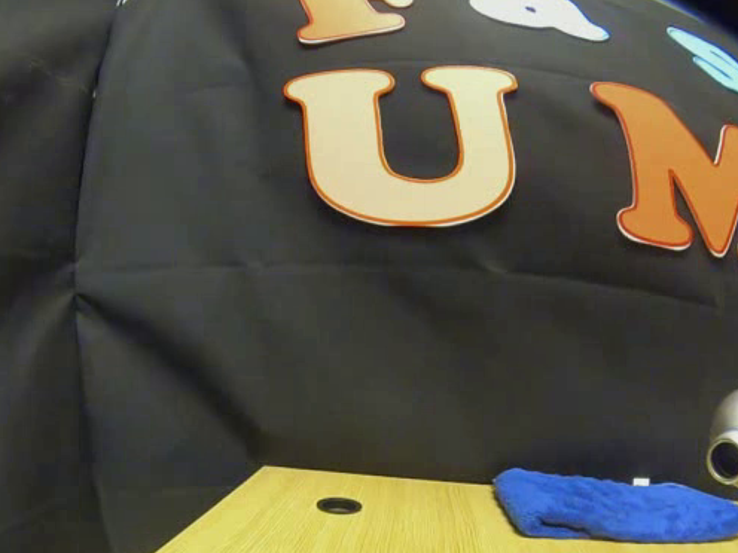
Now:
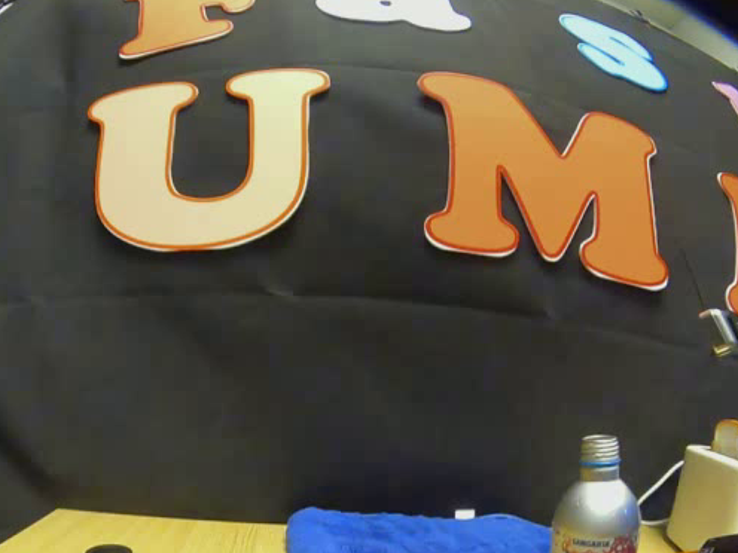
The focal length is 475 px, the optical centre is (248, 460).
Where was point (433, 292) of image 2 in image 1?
[626, 277]
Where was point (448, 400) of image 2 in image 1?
[635, 377]
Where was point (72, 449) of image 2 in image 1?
[292, 408]
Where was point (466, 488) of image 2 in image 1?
[648, 456]
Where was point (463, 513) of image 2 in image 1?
[640, 481]
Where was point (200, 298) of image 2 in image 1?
[422, 270]
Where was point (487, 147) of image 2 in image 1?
[657, 152]
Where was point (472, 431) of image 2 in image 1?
[652, 407]
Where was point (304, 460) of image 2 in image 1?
[512, 425]
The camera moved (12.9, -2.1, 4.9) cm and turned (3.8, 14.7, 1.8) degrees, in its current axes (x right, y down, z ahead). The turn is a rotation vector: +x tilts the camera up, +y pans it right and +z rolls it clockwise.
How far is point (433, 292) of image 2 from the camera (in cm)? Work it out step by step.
In image 1: (626, 277)
Lens distortion: too large to triangulate
Depth ≈ 50.0 cm
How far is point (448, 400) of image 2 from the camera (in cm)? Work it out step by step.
In image 1: (635, 377)
Lens distortion: too large to triangulate
Depth ≈ 54.6 cm
